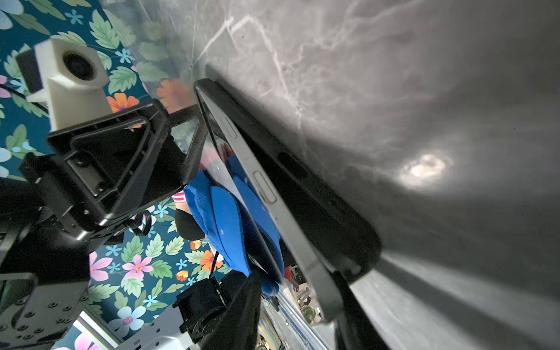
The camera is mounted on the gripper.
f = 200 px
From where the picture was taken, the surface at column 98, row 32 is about 19.2 inches away.
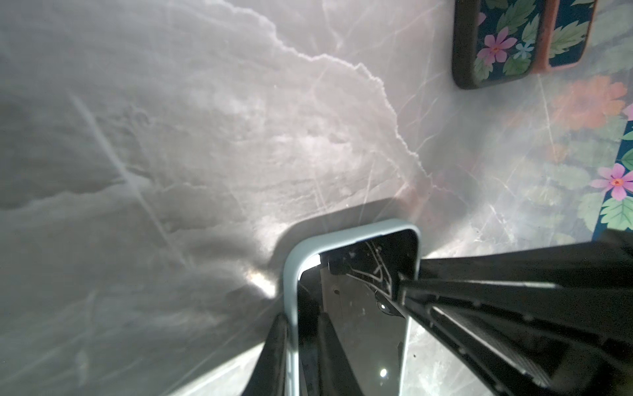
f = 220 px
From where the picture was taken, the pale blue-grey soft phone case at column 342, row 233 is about 4.0 inches away.
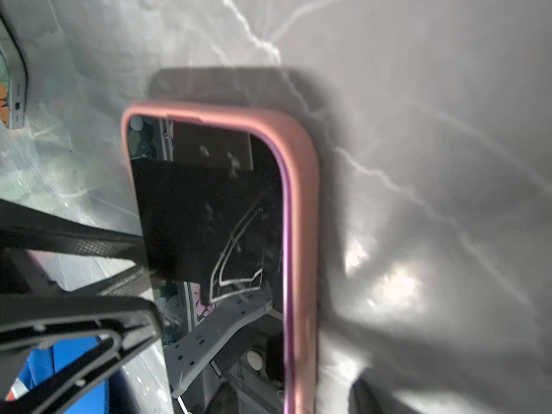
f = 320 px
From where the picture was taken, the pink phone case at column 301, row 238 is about 3.1 inches away.
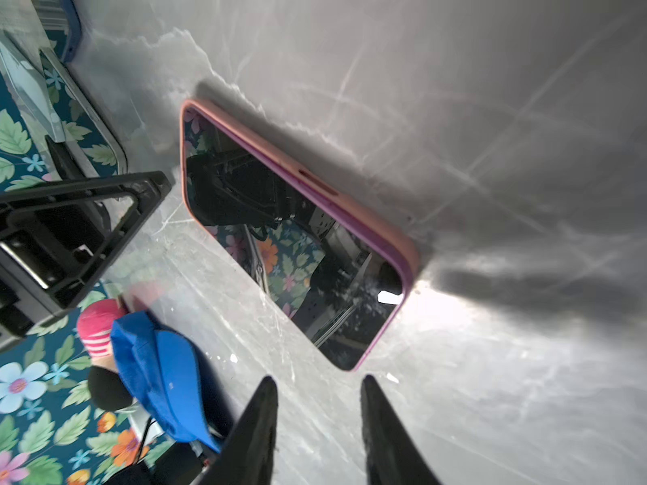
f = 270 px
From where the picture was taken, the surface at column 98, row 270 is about 6.0 inches away.
